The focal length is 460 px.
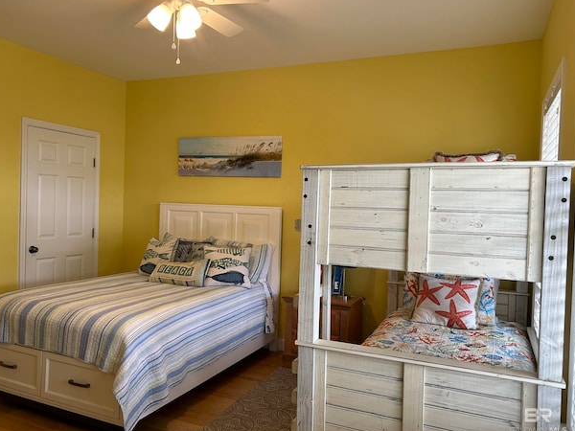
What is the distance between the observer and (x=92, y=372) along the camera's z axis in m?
2.61

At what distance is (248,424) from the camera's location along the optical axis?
2.85 metres

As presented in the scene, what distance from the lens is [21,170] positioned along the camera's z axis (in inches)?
154

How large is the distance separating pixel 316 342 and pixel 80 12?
2721mm

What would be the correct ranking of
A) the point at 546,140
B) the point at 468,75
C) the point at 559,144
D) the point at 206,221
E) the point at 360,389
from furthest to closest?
the point at 206,221
the point at 468,75
the point at 546,140
the point at 559,144
the point at 360,389

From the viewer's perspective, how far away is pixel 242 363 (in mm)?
3953

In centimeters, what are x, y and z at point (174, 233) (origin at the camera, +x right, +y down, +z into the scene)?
(-116, 18, 468)

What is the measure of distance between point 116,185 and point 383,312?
309 cm

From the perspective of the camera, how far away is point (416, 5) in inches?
113

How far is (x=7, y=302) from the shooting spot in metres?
2.95

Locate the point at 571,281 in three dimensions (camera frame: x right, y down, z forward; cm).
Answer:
(119, 28, 193)

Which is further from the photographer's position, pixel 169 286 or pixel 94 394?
pixel 169 286

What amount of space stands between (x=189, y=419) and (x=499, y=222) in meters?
2.28

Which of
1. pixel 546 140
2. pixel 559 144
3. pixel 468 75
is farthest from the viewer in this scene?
pixel 468 75

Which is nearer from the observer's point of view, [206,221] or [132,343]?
[132,343]

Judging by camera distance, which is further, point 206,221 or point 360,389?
point 206,221

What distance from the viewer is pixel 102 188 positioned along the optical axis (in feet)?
15.6

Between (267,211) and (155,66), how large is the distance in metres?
1.76

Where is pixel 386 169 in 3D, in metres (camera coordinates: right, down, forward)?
(0.38, -0.18, 1.78)

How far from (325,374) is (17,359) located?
212cm

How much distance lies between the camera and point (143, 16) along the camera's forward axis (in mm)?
3151

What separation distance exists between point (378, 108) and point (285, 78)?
93cm

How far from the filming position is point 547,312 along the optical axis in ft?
5.11
